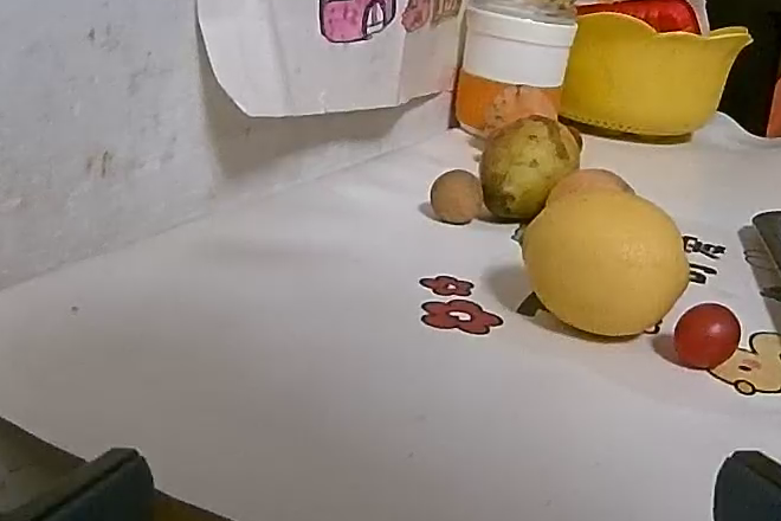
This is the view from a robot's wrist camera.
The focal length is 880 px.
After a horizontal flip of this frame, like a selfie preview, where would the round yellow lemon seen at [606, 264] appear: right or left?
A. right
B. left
B. left
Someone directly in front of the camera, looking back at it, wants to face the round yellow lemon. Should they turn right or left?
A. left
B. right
A. left
